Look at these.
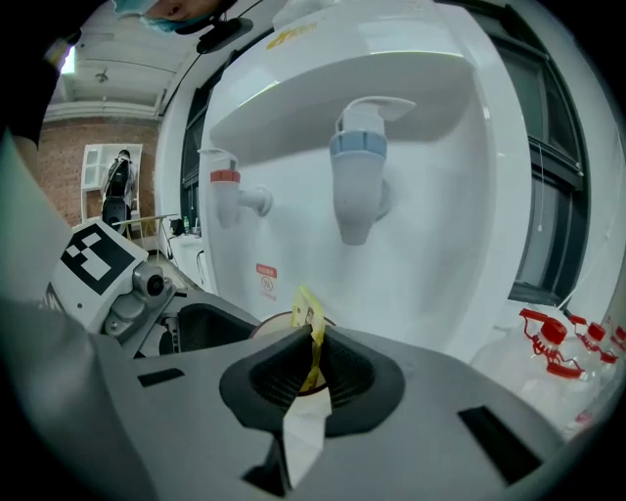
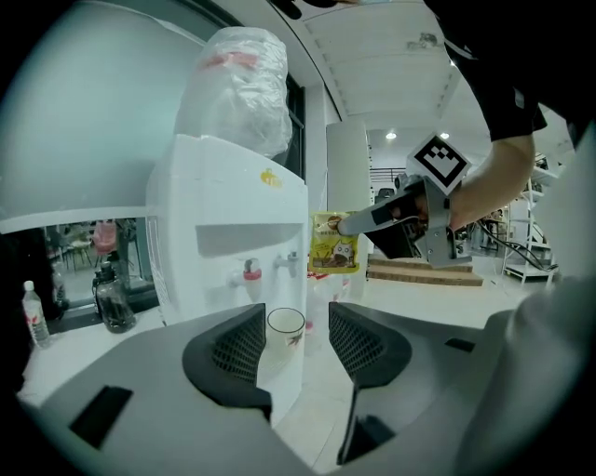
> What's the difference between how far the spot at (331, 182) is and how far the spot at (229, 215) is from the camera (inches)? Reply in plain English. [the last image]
Depth difference is 50.3 inches.
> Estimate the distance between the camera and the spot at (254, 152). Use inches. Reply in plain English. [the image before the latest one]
5.5 inches or so.
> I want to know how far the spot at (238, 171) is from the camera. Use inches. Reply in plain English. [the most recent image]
Estimated at 6.5 inches.
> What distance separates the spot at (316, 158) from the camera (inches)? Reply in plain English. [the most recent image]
I'd say 58.1 inches.
